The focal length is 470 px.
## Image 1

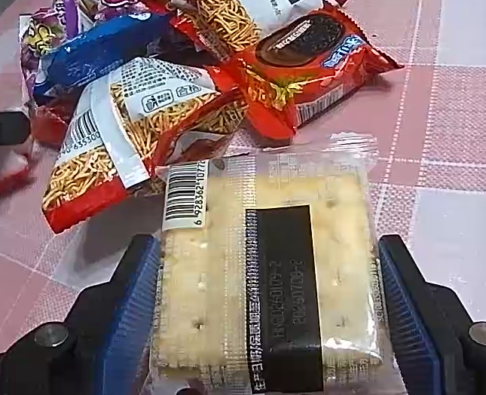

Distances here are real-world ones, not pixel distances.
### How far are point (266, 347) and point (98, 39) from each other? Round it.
17 cm.

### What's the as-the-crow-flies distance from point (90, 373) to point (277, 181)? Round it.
7 cm.

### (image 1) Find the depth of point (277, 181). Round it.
12 cm.

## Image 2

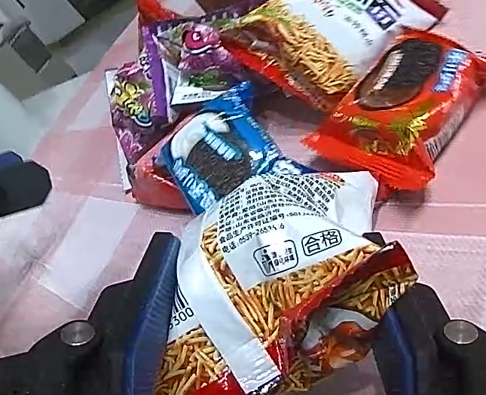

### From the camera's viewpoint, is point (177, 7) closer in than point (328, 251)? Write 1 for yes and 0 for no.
0

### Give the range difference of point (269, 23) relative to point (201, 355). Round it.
14 cm.

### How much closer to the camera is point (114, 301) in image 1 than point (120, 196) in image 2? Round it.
26 cm.

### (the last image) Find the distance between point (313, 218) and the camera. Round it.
11 cm.

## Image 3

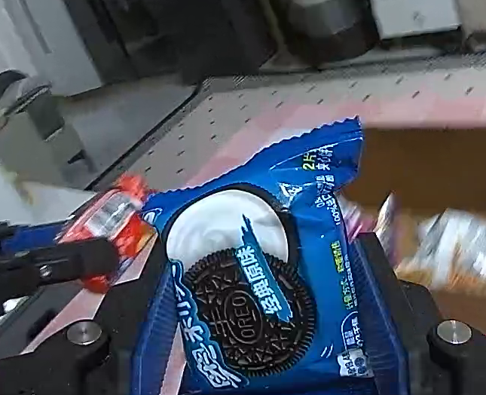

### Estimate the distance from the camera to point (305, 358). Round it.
10 cm.

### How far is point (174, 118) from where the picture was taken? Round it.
256 cm.

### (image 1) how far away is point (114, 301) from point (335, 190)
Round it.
6 cm.

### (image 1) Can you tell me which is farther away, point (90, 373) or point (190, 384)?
Point (190, 384).

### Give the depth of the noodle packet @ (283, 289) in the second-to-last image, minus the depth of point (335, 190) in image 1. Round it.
-2 cm.

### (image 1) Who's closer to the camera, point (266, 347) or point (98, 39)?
Point (266, 347).

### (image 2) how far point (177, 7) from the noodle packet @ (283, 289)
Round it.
55 cm.

